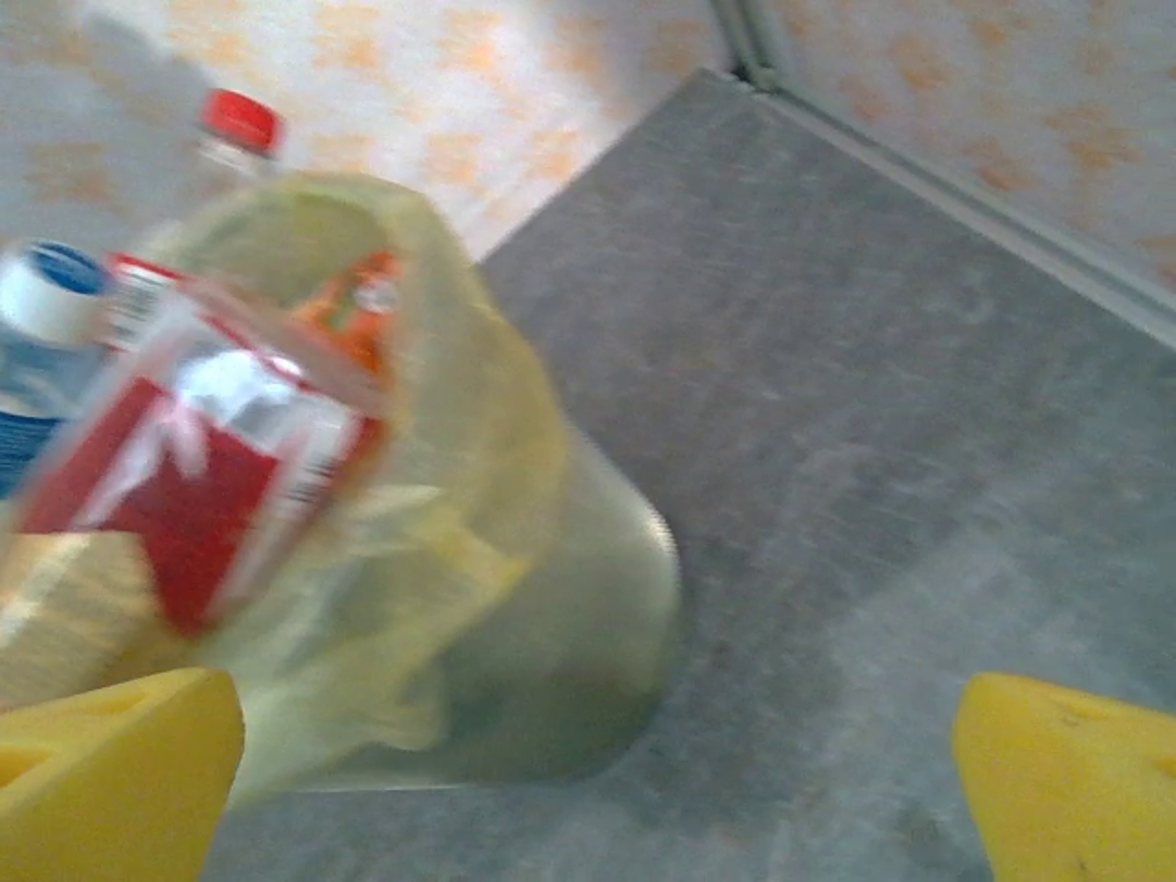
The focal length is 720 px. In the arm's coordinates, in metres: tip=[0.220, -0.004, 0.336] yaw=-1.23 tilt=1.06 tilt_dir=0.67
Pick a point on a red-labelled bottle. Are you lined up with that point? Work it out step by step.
Red-labelled bottle: pixel (239, 125)
Where the gripper would land, going straight down: (938, 802)
Gap right in the image ≈ -0.183 m
Gap up in the image ≈ 0.252 m
Image right, in the arm's axes = (cos(yaw), sin(yaw)) = (cos(-1.23), sin(-1.23)) = (0.334, -0.942)
Image up, in the arm's axes = (-sin(yaw), cos(yaw)) = (0.942, 0.334)
Move = gap right * image right + gap up * image up = -0.183 * (0.334, -0.942) + 0.252 * (0.942, 0.334) = (0.176, 0.257) m
Goal = tip + move = (0.220, -0.004) + (0.176, 0.257) = (0.396, 0.253) m
Distance to move = sqrt(0.176^2 + 0.257^2) = 0.311 m
Lined up (within 0.02 m)? 0.311 >= 0.02, so no
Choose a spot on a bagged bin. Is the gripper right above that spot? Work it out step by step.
Bagged bin: pixel (554, 614)
Where the gripper would land, going straight down: (938, 802)
Gap right in the image ≈ -0.118 m
Gap up in the image ≈ 0.069 m
Image right, in the arm's axes = (cos(yaw), sin(yaw)) = (cos(-1.23), sin(-1.23)) = (0.334, -0.942)
Image up, in the arm's axes = (-sin(yaw), cos(yaw)) = (0.942, 0.334)
Move = gap right * image right + gap up * image up = -0.118 * (0.334, -0.942) + 0.069 * (0.942, 0.334) = (0.026, 0.134) m
Goal = tip + move = (0.220, -0.004) + (0.026, 0.134) = (0.246, 0.130) m
Distance to move = sqrt(0.026^2 + 0.134^2) = 0.136 m
Lined up (within 0.02 m)? 0.136 >= 0.02, so no
